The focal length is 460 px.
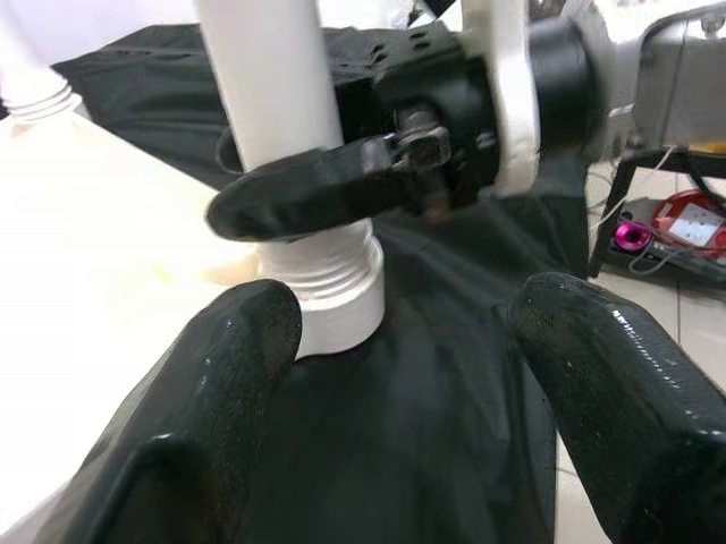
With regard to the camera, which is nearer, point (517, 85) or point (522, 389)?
point (517, 85)

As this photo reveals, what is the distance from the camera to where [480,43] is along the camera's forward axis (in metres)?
0.13

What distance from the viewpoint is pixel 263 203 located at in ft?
0.45

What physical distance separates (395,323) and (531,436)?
79mm

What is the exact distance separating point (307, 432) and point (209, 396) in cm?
15.0

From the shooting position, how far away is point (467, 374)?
0.673ft

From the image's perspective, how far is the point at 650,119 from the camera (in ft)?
0.48

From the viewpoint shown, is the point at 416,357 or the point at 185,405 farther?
the point at 416,357

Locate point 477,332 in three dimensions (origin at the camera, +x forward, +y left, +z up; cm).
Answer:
(22.0, -5.2, -3.0)

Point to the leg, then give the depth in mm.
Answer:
(330,285), 191 mm

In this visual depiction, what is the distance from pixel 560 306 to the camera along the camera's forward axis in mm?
81

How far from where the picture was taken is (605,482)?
6.9 cm

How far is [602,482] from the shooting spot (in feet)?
0.23

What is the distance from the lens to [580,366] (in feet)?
0.24

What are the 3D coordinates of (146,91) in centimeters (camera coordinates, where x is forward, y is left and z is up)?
(43.5, 20.8, 16.8)

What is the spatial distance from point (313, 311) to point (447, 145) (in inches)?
3.61

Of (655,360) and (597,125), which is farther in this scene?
(597,125)

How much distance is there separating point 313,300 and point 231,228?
2.22 inches
